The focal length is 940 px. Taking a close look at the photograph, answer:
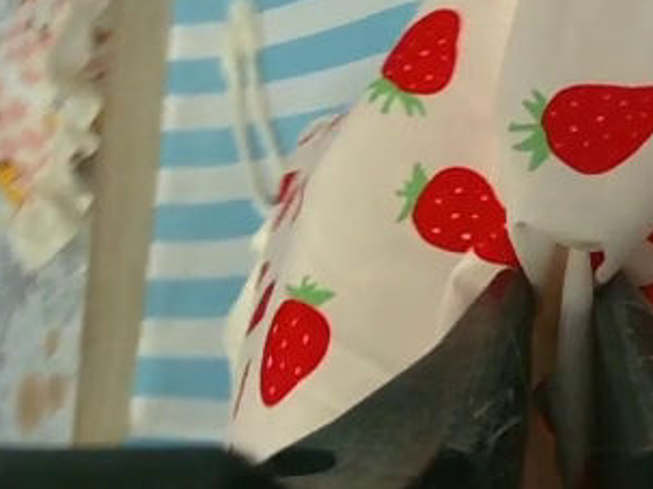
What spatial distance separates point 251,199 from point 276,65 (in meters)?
0.068

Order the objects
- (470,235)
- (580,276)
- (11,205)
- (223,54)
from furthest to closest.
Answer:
(11,205)
(223,54)
(470,235)
(580,276)

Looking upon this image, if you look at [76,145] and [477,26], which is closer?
[477,26]

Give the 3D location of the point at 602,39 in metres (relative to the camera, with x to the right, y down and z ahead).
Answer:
(0.044, -0.033, 0.145)

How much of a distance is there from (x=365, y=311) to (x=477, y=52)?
49mm

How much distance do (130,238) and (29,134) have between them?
24.6 centimetres

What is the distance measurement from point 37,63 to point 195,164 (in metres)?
0.245

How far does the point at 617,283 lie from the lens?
0.128 meters

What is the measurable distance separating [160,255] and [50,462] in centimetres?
48.4

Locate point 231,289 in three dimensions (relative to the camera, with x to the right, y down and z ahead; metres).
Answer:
(-0.042, 0.021, 0.479)

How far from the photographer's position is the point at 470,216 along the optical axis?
15.3cm

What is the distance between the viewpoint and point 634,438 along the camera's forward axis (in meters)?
0.082

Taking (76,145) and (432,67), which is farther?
(76,145)

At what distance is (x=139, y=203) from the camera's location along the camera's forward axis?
0.520m

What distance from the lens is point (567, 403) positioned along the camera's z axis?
12.7 centimetres

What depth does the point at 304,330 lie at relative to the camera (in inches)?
6.41

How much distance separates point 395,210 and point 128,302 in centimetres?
37.2

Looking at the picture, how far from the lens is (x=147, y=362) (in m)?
0.510

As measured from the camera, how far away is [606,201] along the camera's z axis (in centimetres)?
13.3

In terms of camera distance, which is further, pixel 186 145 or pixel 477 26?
pixel 186 145

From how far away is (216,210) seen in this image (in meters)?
0.499

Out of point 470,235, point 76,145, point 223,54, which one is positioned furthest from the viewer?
point 76,145

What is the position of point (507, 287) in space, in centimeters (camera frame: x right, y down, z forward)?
(2.5, 0.6, 13.0)
